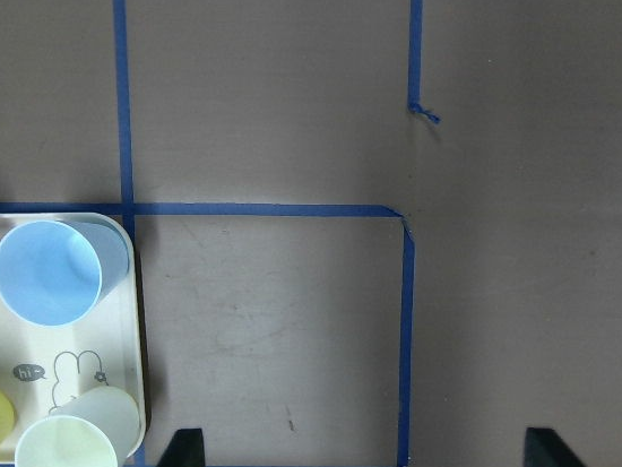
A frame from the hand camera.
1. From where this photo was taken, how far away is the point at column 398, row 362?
0.463 metres.
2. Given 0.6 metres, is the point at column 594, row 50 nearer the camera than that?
Yes.
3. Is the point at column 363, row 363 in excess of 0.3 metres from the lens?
Yes.
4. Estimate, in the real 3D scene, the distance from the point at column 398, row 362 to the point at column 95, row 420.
0.251 metres.
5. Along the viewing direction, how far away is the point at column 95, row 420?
0.396 metres.
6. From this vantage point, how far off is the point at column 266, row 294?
0.459 metres.
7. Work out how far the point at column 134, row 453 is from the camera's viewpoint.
0.478 metres.
